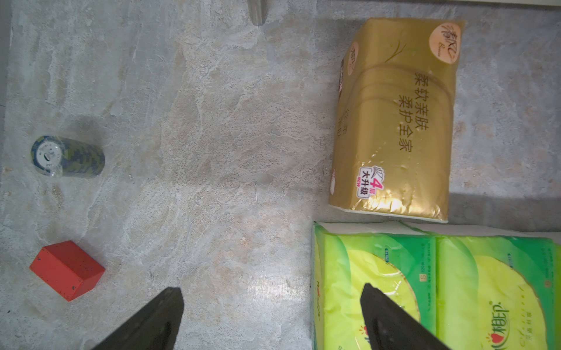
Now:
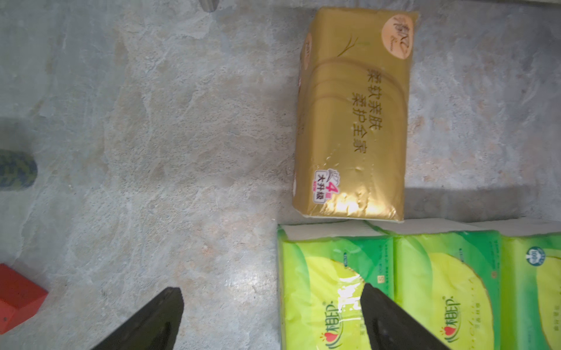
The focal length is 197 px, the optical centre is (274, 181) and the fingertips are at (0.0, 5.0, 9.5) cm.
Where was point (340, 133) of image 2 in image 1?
[386, 132]
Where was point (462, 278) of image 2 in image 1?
[512, 284]
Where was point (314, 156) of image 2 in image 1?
[358, 154]
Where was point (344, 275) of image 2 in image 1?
[385, 270]
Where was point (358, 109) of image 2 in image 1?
[404, 110]
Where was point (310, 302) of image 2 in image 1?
[350, 294]
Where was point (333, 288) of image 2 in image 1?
[373, 282]
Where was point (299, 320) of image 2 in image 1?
[338, 311]
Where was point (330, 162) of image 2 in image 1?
[375, 160]
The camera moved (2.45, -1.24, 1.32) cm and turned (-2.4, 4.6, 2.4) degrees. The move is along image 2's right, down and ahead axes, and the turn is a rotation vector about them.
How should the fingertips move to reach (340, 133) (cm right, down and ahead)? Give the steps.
Same point in image 1: (386, 132)
Lens distortion: small
Without the rotation = (386, 132) rotated by (2.4, -4.6, -2.4) degrees = (365, 121)
Disparity in x = 365 - 340 = 25 px
Pixels from centre = 365 - 274 = 91 px
Depth = (focal length * move right - pixels from centre * move ahead) / disparity = (197 * 2.45 - 91 * 1.32) / 25 = (482.65 - 120.12) / 25 = 362.53 / 25 = 14.5 cm
Right of the camera ~ 4.9 cm
Down from the camera ~ -3.3 cm
From the fingertips = (right, down, depth) - fingertips = (4.9, -3.3, 14.5) - (0.0, 5.0, 9.5) = (4.9, -8.3, 5.0) cm
Would the fingertips close on that exact spot? no
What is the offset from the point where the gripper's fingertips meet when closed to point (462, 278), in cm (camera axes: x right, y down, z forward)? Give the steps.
Same point in image 1: (512, 284)
Lens distortion: small
Without the rotation = (512, 284) rotated by (2.4, -4.6, -2.4) degrees = (476, 257)
Disparity in y = 257 - 278 = -21 px
Pixels from centre = 257 - 181 = 76 px
Depth = (focal length * move down - pixels from centre * move ahead) / disparity = (197 * (-1.24) - 76 * 1.32) / (-21) = (-244.28 - 100.32) / (-21) = -344.6 / (-21) = 16.4 cm
Right of the camera ~ 15.9 cm
Down from the camera ~ 7.6 cm
From the fingertips = (right, down, depth) - fingertips = (15.9, 7.6, 16.4) - (0.0, 5.0, 9.5) = (15.9, 2.6, 6.9) cm
Would the fingertips close on that exact spot? no
